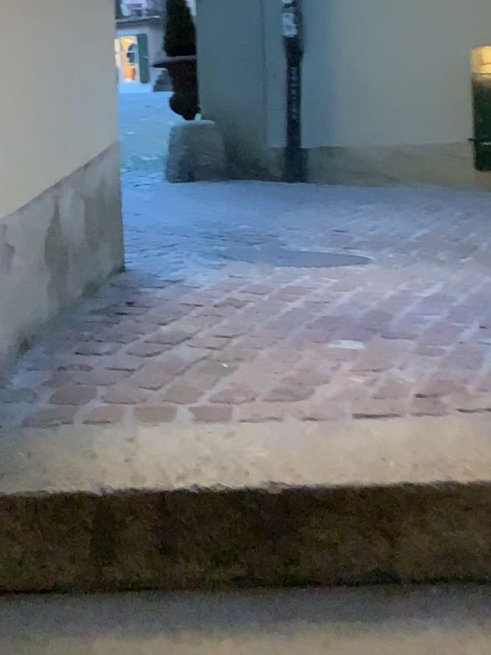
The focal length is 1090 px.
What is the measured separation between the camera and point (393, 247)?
4310 mm

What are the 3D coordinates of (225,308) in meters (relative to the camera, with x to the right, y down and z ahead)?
(-0.06, -0.05, 3.09)

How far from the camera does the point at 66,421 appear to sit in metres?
2.22

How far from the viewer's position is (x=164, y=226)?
466 centimetres

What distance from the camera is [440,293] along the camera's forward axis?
327 centimetres

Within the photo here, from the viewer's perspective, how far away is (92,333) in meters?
2.85

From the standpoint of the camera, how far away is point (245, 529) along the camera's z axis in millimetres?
1875

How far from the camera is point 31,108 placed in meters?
2.80

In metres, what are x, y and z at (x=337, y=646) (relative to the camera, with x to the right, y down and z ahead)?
(0.13, 0.46, 1.64)

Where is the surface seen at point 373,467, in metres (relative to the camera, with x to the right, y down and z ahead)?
(0.22, 0.24, 1.91)

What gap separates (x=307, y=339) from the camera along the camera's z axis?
2.74m

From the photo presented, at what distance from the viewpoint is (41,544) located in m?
1.90
